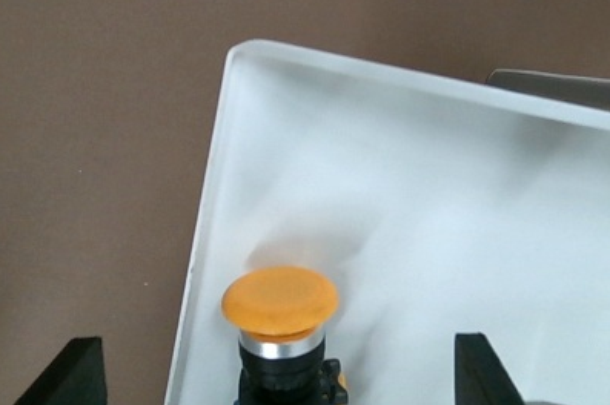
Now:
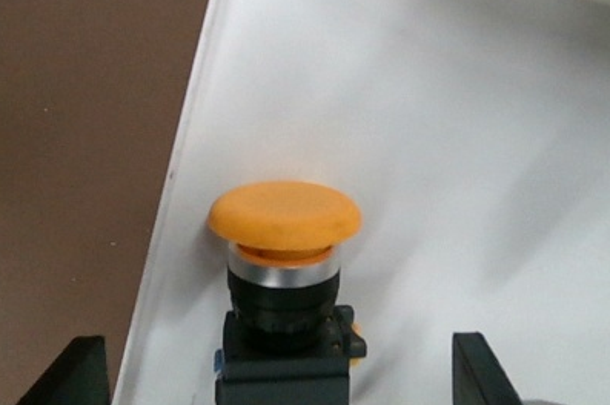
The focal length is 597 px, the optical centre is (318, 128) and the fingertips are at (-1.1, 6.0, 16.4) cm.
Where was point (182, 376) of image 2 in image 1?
out of view
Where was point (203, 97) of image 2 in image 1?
[212, 212]
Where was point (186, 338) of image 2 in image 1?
[211, 391]
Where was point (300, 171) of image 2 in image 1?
[292, 257]
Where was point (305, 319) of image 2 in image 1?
[299, 379]
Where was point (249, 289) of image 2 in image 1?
[255, 359]
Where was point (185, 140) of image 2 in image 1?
[200, 243]
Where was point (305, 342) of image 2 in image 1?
[301, 394]
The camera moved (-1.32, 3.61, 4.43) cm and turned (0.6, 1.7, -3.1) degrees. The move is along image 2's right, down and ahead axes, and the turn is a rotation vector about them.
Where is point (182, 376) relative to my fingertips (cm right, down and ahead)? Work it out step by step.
Same point in image 1: out of view, so can't triangulate
Depth: about 17.7 cm
Right of the camera = (x - centre x) * depth / focal length = (182 - 318) * 17.7 / 597 = -4.0 cm
Down from the camera = (y - centre y) * depth / focal length = (376 - 128) * 17.7 / 597 = 7.4 cm
Offset = (right, down, depth) - fingertips = (-4.0, 7.4, 17.7) - (-1.1, 6.0, 16.4) = (-2.9, 1.4, 1.3) cm
Between the fingers? maybe
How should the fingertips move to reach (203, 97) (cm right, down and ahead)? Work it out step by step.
Same point in image 1: (212, 212)
Lens distortion: small
With the camera's turn undone = (212, 212) rotated by (-0.6, -1.7, 3.1) degrees = (189, 213)
Disparity in y = 213 - 97 = 116 px
Pixels from centre = 213 - 128 = 85 px
Depth = (focal length * move down - pixels from centre * move ahead) / disparity = (597 * 3.61 - 85 * 4.43) / 116 = (2155.17 - 376.55) / 116 = 1778.62 / 116 = 15.3 cm
Right of the camera = (x - centre x) * depth / focal length = (203 - 318) * 15.3 / 597 = -2.9 cm
Down from the camera = (y - centre y) * depth / focal length = (97 - 128) * 15.3 / 597 = -0.8 cm
Offset = (right, down, depth) - fingertips = (-2.9, -0.8, 15.3) - (-1.1, 6.0, 16.4) = (-1.8, -6.8, -1.1) cm
Between the fingers? no
